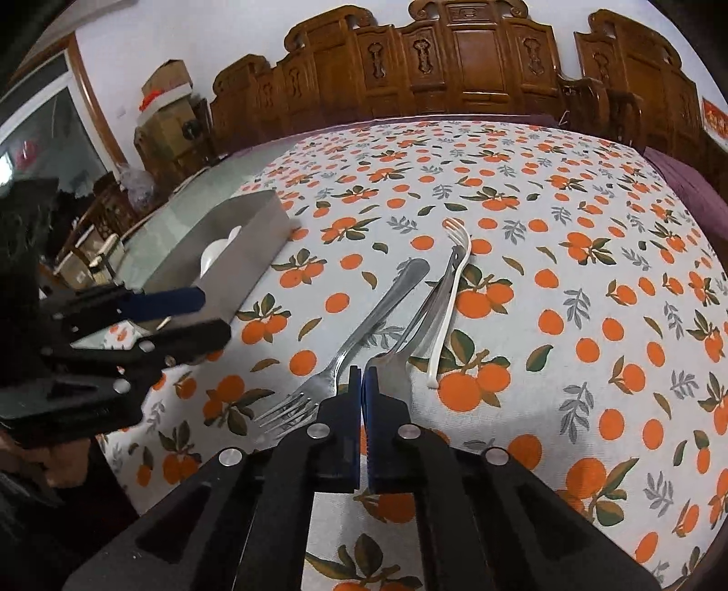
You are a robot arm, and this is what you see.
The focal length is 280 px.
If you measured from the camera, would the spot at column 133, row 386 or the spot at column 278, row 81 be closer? spot at column 133, row 386
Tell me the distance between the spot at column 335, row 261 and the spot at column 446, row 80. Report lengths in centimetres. 115.9
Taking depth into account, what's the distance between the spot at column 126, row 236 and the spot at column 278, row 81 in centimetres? 120.5
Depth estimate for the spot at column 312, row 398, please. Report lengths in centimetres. 17.5
